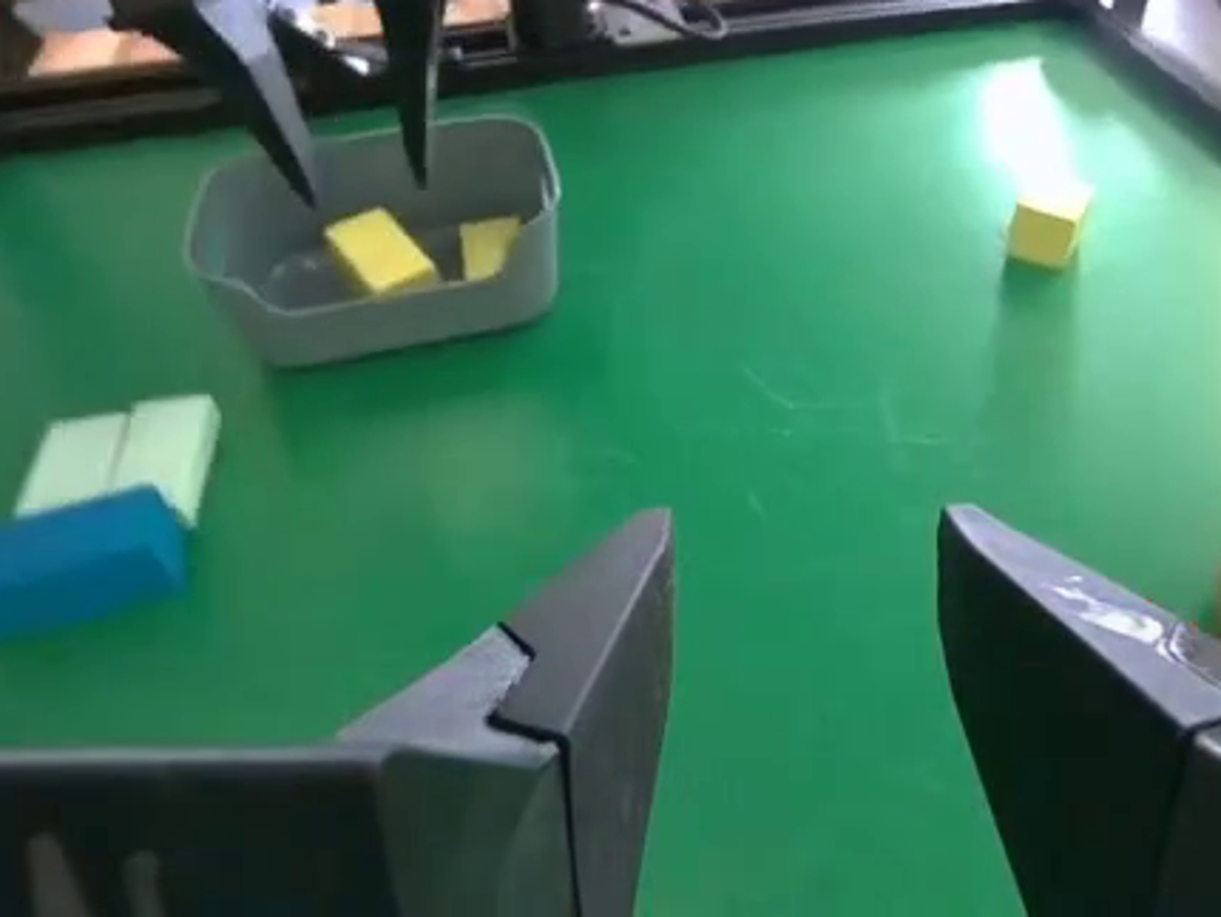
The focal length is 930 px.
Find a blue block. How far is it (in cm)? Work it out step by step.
Position in the image: (58, 566)
Edge pixels: (54, 509), (82, 619)
Span in pixels = sqrt((82 - 54)^2 + (619 - 509)^2) = 114 px
Physical span ≈ 3.9 cm
Depth = focal length * physical span / span in pixels = 930 * 3.9 / 114 = 31.8 cm
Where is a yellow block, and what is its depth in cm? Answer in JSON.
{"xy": [387, 262], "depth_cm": 41.3}
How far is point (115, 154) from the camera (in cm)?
54.7
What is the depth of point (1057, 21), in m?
0.67
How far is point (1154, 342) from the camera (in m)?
0.42
